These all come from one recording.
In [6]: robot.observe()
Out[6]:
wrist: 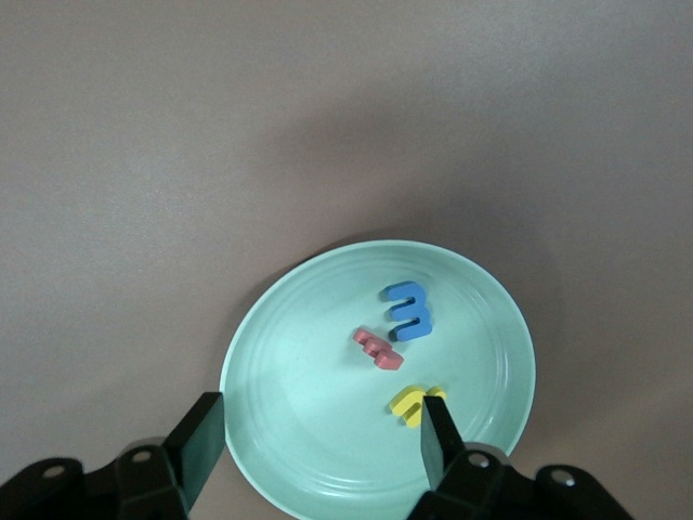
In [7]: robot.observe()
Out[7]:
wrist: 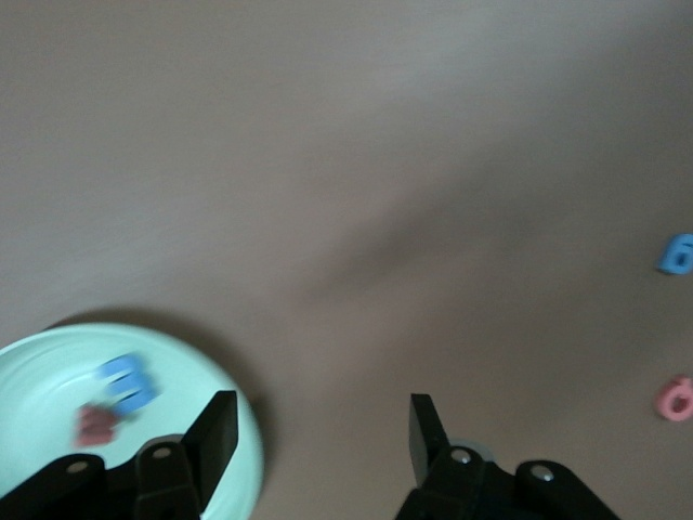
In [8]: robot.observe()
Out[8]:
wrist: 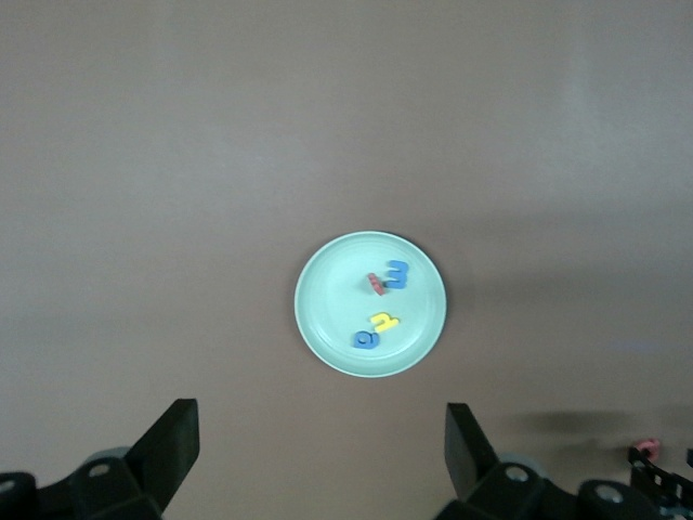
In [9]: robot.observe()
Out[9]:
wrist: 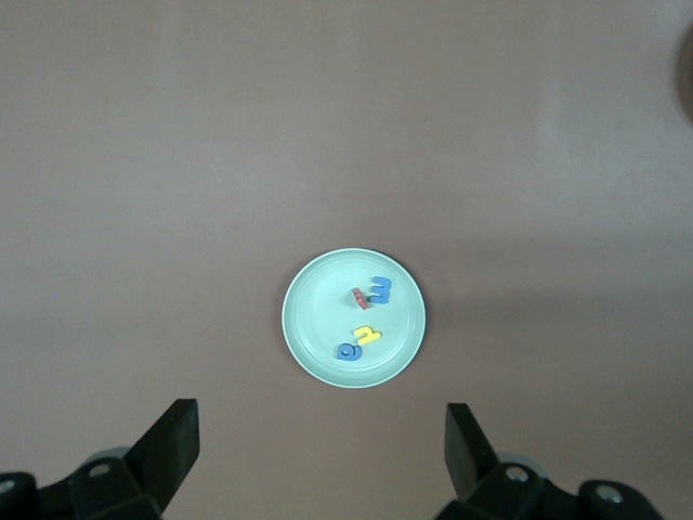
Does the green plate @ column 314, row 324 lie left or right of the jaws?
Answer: left
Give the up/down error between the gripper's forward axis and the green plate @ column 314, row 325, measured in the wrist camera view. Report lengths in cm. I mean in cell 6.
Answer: 1.4 up
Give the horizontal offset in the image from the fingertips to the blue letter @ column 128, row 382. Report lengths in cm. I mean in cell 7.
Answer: 13.9 left
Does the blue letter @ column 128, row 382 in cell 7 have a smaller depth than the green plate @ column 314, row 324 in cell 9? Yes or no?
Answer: yes
